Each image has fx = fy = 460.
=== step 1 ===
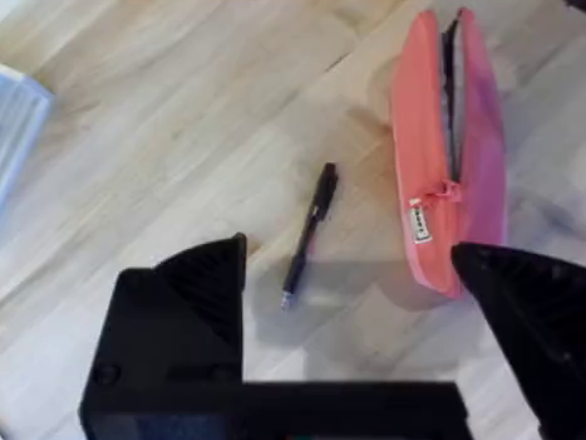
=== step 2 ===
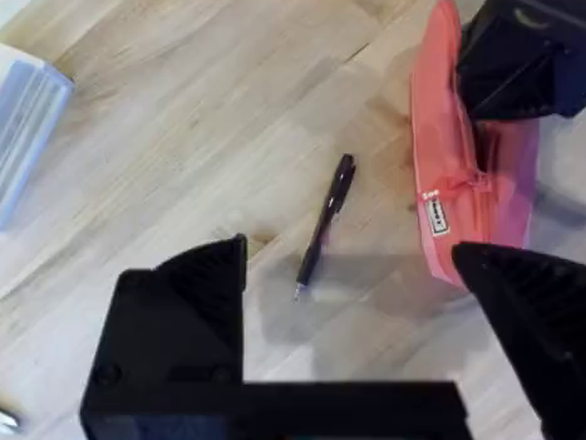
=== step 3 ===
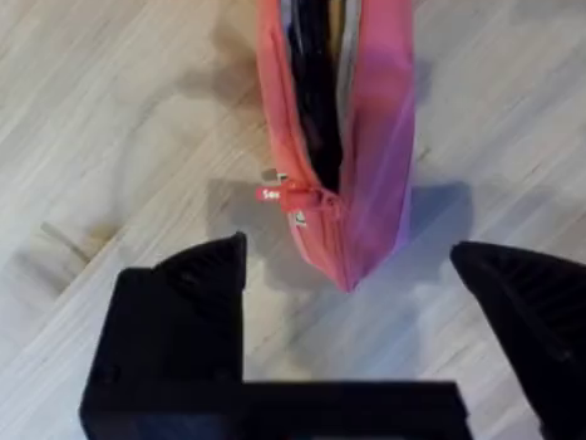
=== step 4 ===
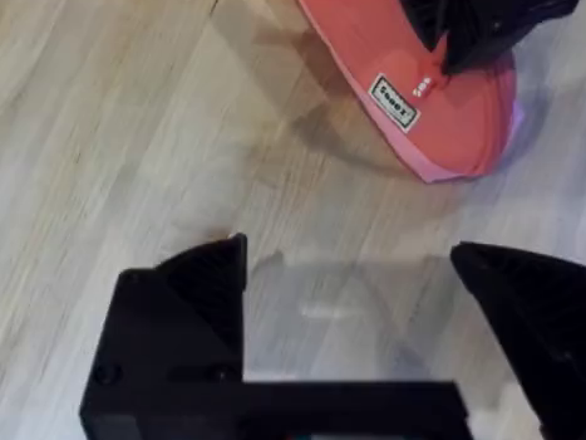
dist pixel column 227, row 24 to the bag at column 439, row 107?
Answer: 7.8 inches
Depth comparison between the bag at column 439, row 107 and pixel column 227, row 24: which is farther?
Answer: Pixel column 227, row 24
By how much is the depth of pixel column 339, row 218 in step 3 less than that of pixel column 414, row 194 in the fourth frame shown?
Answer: 3.0 inches
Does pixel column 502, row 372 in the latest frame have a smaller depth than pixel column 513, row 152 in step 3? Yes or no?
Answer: Yes
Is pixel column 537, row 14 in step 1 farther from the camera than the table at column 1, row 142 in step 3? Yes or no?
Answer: Yes
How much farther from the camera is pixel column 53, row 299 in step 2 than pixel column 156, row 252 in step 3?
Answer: 4.3 inches
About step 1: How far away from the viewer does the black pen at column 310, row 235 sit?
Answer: 16.8 inches
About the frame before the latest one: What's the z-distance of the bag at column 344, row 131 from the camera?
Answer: 9.7 inches
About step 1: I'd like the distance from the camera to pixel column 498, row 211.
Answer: 15.0 inches
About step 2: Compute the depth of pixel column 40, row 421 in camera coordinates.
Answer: 16.7 inches
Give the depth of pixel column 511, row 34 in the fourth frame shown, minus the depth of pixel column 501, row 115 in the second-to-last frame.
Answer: -5.9 inches
